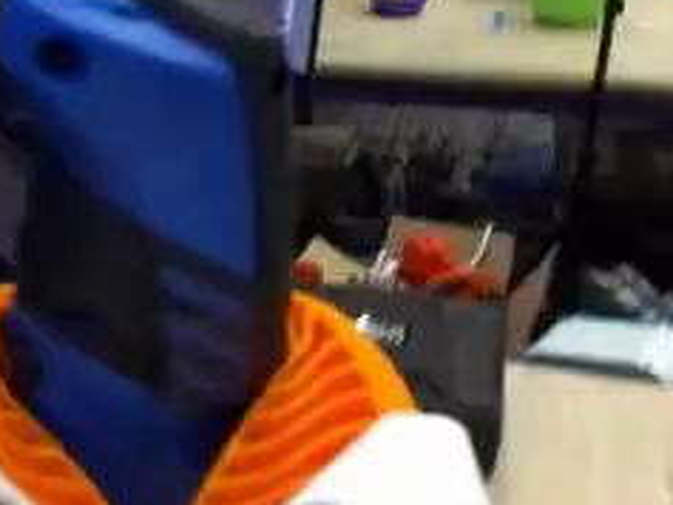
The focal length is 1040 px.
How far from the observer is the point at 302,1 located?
1.47 metres

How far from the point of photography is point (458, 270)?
1233 mm

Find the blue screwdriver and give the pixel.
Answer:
[137,225]

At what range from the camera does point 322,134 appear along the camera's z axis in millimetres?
3088

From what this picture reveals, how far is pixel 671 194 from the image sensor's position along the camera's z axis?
2.46 metres

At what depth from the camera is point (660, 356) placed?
96.8cm

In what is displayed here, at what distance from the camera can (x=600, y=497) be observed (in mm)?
759

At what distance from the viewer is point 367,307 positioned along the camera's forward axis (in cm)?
85.8

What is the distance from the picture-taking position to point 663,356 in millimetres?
968

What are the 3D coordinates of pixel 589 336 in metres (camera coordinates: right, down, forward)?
(0.220, 0.075, 0.999)
